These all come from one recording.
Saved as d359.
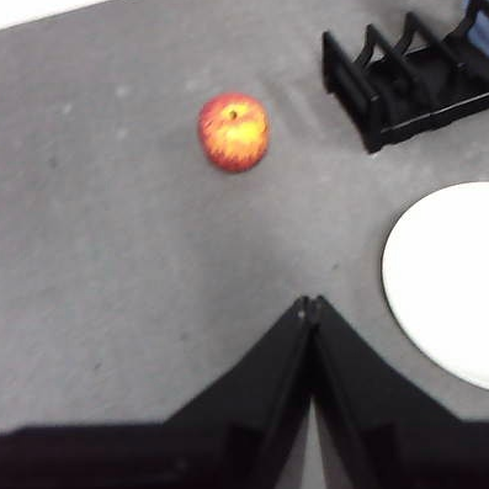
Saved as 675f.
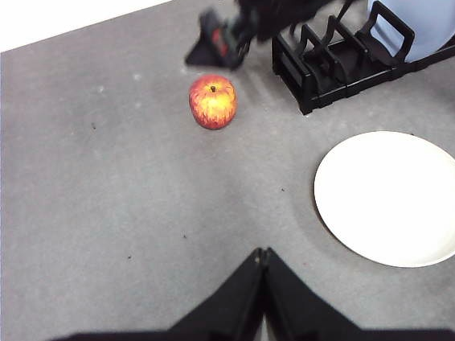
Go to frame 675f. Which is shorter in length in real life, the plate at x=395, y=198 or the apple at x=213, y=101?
the apple
